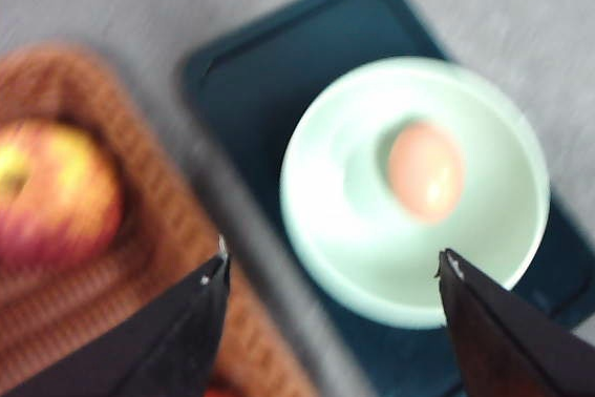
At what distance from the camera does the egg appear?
274mm
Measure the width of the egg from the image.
45mm
